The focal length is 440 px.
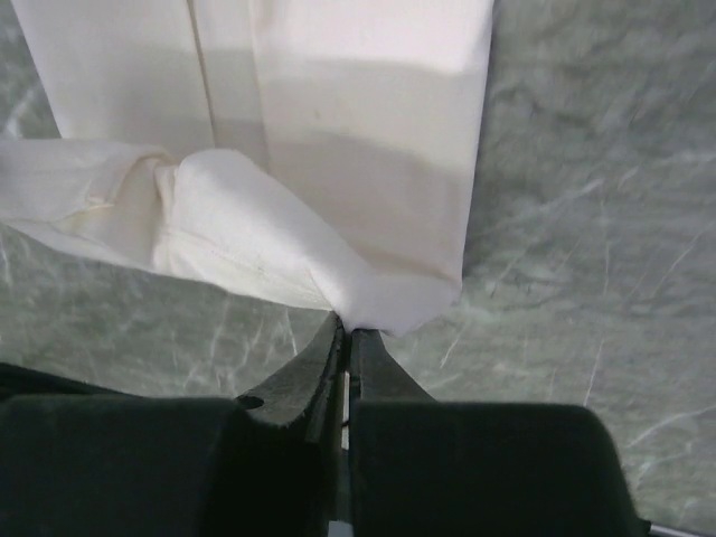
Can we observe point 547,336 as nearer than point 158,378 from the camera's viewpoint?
Yes

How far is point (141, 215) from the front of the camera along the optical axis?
0.617 feet

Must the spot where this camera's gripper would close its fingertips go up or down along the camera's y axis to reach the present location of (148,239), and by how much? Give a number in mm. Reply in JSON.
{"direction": "up", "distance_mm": 30}

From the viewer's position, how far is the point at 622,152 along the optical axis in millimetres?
205

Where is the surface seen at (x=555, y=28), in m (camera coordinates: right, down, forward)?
(0.081, -0.102, 0.186)

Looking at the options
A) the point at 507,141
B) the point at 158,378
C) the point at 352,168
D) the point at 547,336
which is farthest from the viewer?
the point at 158,378

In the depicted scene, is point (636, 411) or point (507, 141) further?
point (636, 411)

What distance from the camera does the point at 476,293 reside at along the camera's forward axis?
267 millimetres

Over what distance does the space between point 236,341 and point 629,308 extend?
0.900 feet

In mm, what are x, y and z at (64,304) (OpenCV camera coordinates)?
(-268, 34, 385)

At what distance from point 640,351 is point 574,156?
13.0 cm

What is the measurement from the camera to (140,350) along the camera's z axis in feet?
1.285

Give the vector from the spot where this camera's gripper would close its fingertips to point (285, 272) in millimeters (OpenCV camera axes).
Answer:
(-23, -16, 4)

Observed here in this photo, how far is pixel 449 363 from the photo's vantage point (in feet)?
0.992

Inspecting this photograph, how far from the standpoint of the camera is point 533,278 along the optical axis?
251 millimetres

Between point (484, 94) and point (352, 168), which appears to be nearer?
point (484, 94)

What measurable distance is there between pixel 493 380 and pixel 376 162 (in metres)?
0.170

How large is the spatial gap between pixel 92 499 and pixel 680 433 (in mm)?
349

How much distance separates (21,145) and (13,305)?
29.7cm

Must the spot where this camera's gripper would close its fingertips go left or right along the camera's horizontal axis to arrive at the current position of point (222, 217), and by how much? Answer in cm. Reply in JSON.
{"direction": "left", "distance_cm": 5.0}

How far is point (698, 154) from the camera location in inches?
7.74

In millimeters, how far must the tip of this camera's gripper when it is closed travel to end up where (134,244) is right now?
107

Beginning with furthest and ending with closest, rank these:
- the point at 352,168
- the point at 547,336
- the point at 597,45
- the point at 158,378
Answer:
1. the point at 158,378
2. the point at 547,336
3. the point at 352,168
4. the point at 597,45

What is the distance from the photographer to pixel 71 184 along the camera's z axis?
7.20 inches

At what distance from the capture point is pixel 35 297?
15.40 inches

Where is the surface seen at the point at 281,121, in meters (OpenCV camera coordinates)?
(-0.046, -0.078, 0.236)

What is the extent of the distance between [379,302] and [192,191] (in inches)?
3.43
